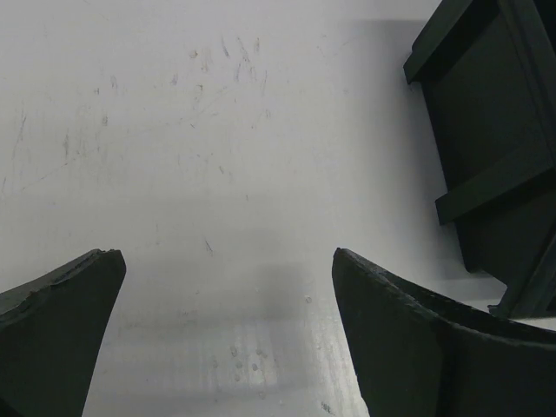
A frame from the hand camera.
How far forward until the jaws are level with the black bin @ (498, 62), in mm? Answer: 82 millimetres in the pointing direction.
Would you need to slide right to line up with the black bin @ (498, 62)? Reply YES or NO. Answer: YES
